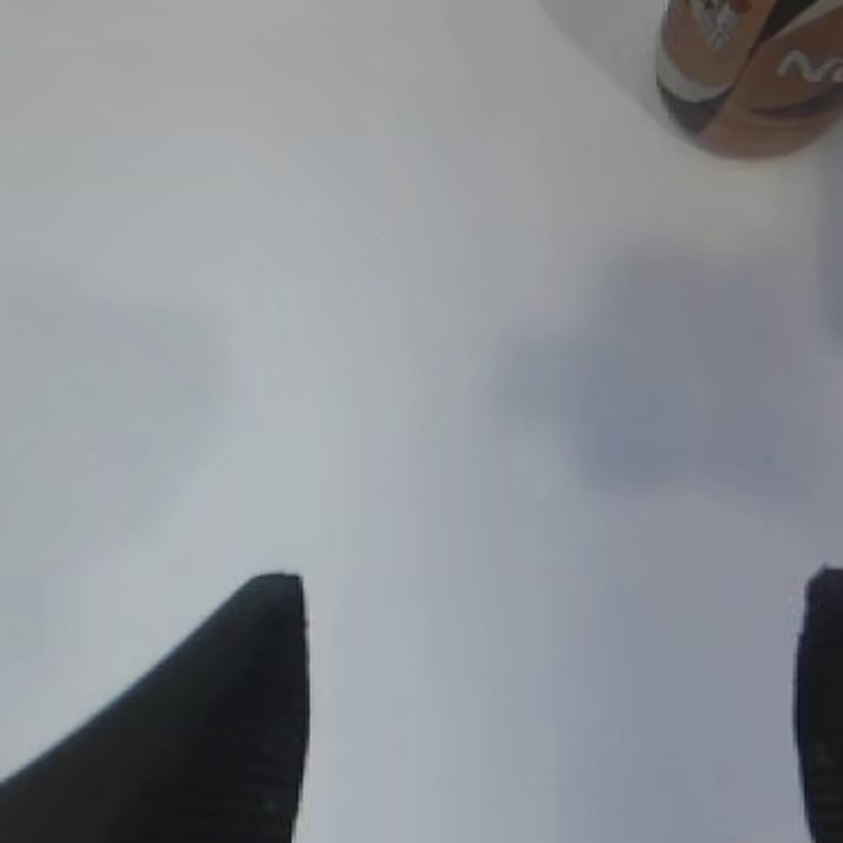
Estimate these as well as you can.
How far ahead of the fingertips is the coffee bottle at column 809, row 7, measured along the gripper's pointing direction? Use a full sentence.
Moving straight along its axis, the tool tip reaches the level of the coffee bottle at column 809, row 7 after 15.7 cm.
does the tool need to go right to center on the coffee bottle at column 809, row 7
yes
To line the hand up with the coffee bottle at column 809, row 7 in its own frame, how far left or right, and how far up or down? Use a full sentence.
In the gripper's own frame, pointing the fingers straight at the coffee bottle at column 809, row 7 calls for a shift of 5.7 cm to the right and 5.6 cm up.
